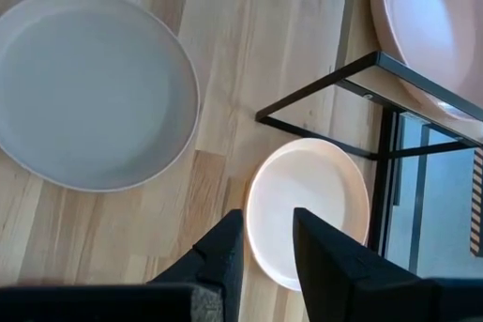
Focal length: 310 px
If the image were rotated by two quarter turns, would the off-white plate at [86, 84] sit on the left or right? right
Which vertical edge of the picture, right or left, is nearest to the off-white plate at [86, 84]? left
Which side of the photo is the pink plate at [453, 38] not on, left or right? left
